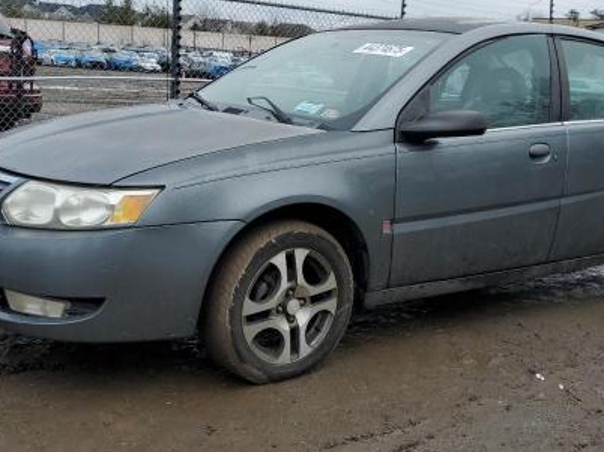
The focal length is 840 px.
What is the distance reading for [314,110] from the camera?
155 inches

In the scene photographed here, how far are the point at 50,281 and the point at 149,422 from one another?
25.8 inches

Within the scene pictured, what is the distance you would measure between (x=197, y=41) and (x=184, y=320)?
7434 mm

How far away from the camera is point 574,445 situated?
10.7 ft

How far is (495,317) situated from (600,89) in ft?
4.72

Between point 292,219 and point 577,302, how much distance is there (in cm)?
245

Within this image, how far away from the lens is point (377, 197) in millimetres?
3724

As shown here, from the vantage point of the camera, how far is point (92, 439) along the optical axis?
306cm

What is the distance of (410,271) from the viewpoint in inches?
155

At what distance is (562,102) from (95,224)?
2.67 metres

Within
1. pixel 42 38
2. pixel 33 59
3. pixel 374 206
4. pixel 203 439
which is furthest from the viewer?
pixel 42 38

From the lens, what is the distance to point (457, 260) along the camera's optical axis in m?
4.10

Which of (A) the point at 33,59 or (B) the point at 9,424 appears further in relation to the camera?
(A) the point at 33,59

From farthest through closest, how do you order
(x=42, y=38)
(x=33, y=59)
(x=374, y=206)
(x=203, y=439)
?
(x=42, y=38), (x=33, y=59), (x=374, y=206), (x=203, y=439)

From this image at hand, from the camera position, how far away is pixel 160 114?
4.03 metres

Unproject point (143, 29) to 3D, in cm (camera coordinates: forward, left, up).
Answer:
(1111, 210, 261)

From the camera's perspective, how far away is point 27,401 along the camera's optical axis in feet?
10.9

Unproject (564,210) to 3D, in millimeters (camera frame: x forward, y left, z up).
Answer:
(4484, -1405, 81)

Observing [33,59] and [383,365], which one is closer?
[383,365]

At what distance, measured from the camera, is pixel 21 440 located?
3013mm

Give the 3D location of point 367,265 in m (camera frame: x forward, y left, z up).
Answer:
(3.78, -0.29, -0.18)

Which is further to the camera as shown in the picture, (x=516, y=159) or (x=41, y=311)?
(x=516, y=159)

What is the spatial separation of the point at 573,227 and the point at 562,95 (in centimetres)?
72
